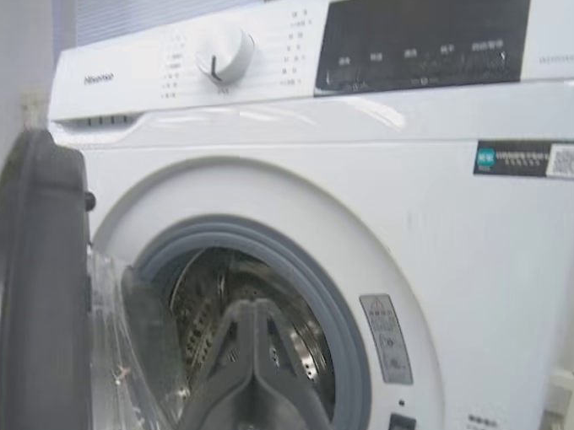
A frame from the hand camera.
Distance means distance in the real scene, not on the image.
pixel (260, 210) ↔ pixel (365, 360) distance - 15.0 centimeters.
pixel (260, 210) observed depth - 36.1 centimeters.
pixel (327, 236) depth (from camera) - 33.9 centimeters.
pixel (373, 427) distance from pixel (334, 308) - 10.1 centimeters.
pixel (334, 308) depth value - 34.1 centimeters.
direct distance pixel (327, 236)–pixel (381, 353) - 10.0 centimeters.
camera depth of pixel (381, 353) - 32.8 centimeters.
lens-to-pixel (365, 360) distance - 33.4 centimeters.
